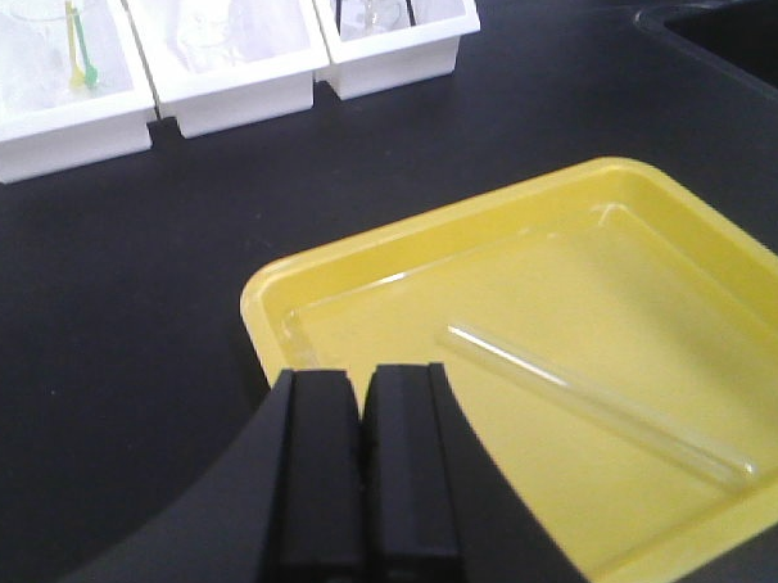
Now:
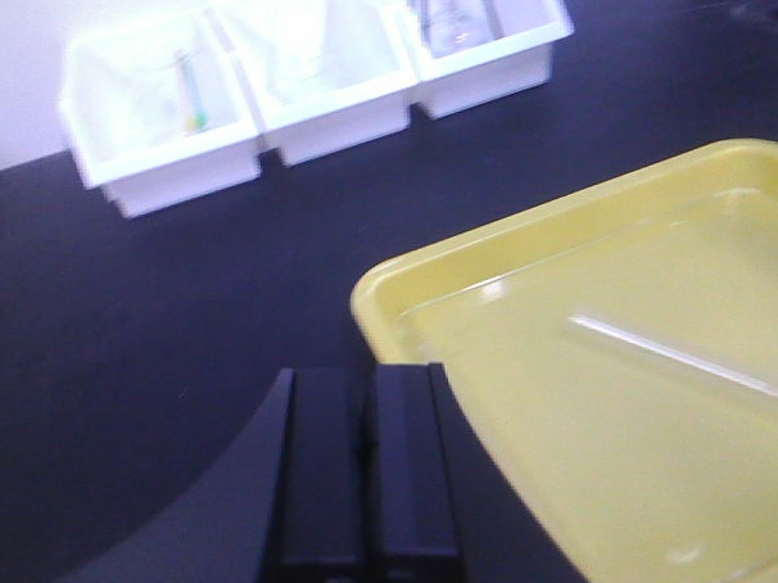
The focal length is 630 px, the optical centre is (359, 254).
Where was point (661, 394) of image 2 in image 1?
[521, 408]
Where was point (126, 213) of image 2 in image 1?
[2, 178]
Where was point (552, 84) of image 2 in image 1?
[457, 74]
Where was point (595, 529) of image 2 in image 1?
hidden
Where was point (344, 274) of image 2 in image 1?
[235, 266]
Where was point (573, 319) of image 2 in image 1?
[449, 328]
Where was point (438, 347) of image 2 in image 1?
[322, 352]
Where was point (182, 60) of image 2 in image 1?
[73, 13]
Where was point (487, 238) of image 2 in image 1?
[378, 242]
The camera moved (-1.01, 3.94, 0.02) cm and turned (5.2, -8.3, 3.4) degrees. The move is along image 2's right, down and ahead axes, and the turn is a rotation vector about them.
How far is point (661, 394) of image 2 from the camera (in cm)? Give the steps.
Match in image 1: (521, 408)
Lens distortion: small
Without the rotation = (521, 408) rotated by (-5.2, 8.3, -3.4) degrees = (640, 466)
Disparity in y = 466 − 394 = 72 px
Pixels from centre = 466 − 254 = 212 px
Depth = (focal length × move down − pixels from centre × move ahead) ÷ disparity = (630 × 3.94 − 212 × 0.02) ÷ 72 = (2482.2 − 4.24) ÷ 72 = 2477.96 ÷ 72 = 34.4 cm
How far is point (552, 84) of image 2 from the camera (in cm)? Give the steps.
Match in image 1: (457, 74)
Lens distortion: small
Without the rotation = (457, 74) rotated by (-5.2, 8.3, -3.4) degrees = (541, 122)
Disparity in y = 122 − 84 = 38 px
Pixels from centre = 122 − 254 = -132 px
Depth = (focal length × move down − pixels from centre × move ahead) ÷ disparity = (630 × 3.94 − (-132) × 0.02) ÷ 38 = (2482.2 − (-2.64)) ÷ 38 = 2484.84 ÷ 38 = 65.4 cm
